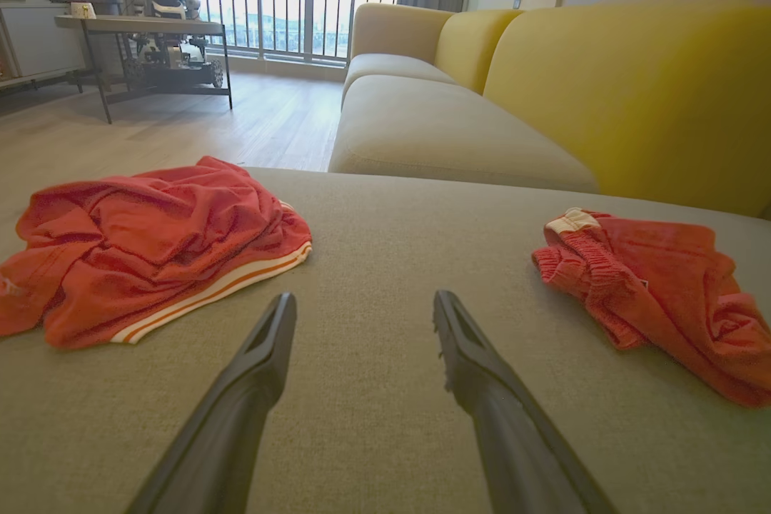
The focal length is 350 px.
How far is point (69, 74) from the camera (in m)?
2.139
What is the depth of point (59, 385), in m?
0.188
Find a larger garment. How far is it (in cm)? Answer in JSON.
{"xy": [141, 242], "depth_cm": 24.0}
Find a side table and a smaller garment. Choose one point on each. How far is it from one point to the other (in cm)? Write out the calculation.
Side table: at (148, 28), depth: about 151.4 cm
Smaller garment: at (662, 286), depth: about 22.0 cm
Offset across the image: about 151.3 cm
Depth offset = 151.4 - 22.0 = 129.4 cm
Distance = sqrt(offset across the image^2 + depth offset^2) = sqrt(151.3^2 + 129.4^2) = 199.1 cm
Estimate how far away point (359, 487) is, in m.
0.166
